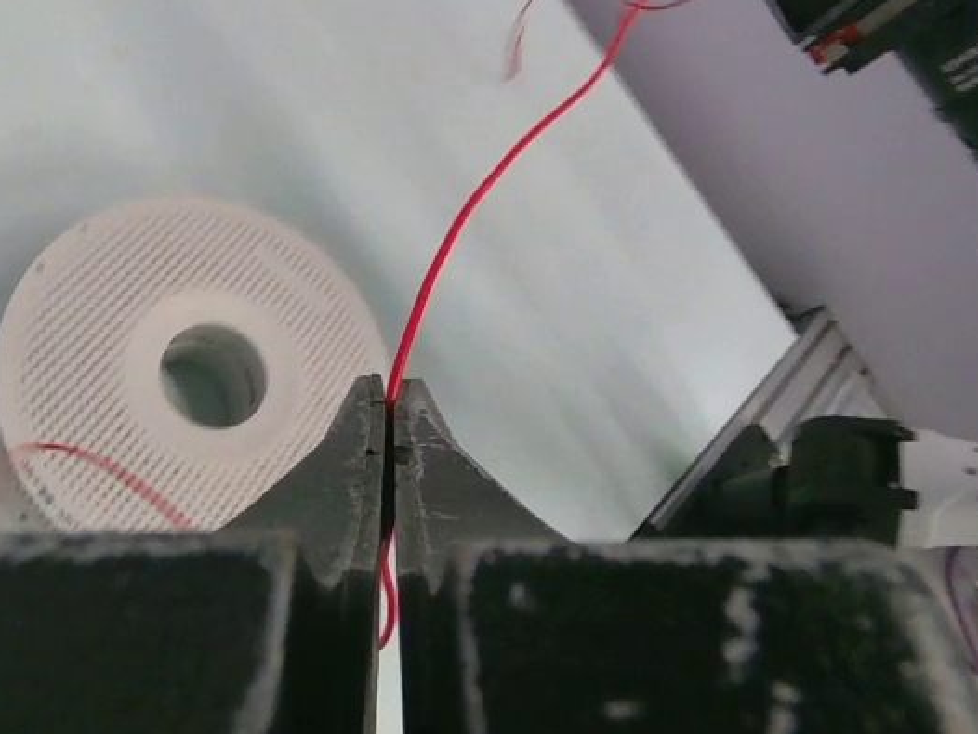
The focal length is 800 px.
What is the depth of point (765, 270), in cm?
83.9
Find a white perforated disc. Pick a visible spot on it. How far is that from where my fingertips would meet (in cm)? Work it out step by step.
Where the fingertips would meet: at (392, 397), depth ≈ 14.9 cm
White perforated disc: at (179, 279), depth ≈ 40.6 cm
Forward = object depth - fingertip depth = 40.6 - 14.9 = 25.7 cm
Right of the fingertips ≈ -11.1 cm
Down from the fingertips ≈ -2.7 cm
Distance = √(forward² + right² + down²) = √(25.7² + (-11.1)² + (-2.7)²) = 28.1 cm
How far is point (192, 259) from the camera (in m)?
0.414
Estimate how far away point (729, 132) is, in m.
0.807
